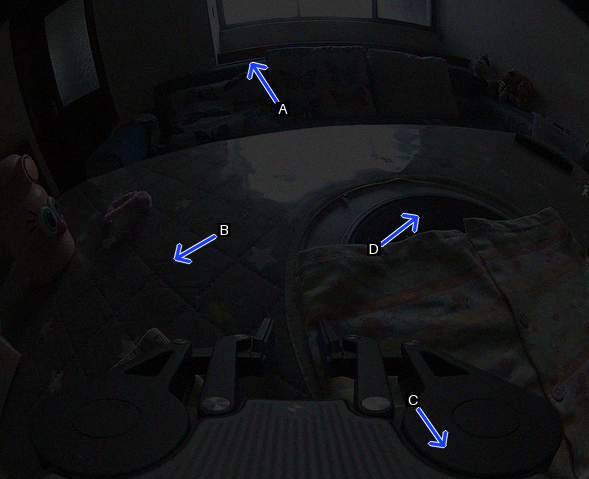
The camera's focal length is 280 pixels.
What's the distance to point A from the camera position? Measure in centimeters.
133.1 cm
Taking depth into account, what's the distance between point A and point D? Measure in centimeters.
161.5 cm
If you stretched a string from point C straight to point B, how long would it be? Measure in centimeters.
24.0 cm
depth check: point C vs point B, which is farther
point B
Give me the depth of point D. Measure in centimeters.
25.2 cm
